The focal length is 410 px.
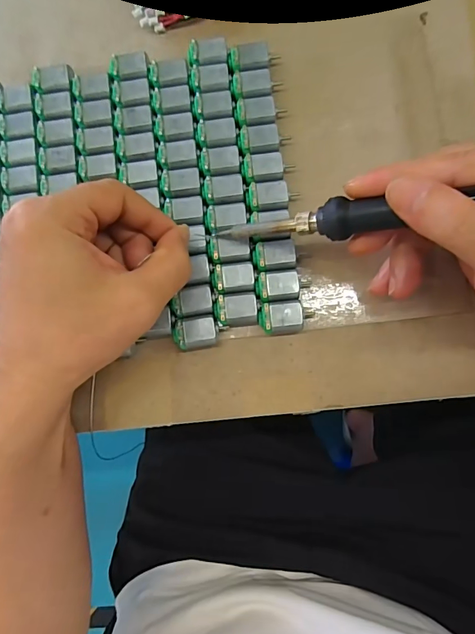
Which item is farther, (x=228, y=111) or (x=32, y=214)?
(x=228, y=111)

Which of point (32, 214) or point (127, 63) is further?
point (127, 63)

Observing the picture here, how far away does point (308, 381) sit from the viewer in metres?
0.26

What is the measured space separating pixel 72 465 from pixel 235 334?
0.425 feet

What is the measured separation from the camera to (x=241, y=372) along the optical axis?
263 millimetres

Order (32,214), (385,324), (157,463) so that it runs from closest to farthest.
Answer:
1. (32,214)
2. (385,324)
3. (157,463)

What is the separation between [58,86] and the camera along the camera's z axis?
0.916 ft

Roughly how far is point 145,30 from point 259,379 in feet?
0.85

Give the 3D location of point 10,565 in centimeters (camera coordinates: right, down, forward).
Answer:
(-12.8, 13.9, 23.0)

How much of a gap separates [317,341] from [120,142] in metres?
0.18

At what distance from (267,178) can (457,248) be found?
0.13 m

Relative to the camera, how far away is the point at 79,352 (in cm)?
19.3

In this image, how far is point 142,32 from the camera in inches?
11.62

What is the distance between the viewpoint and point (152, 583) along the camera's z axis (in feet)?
1.23

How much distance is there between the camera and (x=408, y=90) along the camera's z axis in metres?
0.27

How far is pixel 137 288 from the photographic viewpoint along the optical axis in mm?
197

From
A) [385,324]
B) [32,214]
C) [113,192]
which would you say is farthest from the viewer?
[385,324]

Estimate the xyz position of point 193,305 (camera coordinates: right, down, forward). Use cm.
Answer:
(-2.7, -0.7, 25.6)

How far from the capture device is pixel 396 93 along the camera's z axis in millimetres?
273

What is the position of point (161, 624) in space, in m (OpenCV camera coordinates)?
(-0.062, 0.251, 0.335)

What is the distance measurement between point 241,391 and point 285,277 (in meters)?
0.08

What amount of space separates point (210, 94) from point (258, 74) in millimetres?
34

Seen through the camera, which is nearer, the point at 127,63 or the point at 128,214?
the point at 128,214
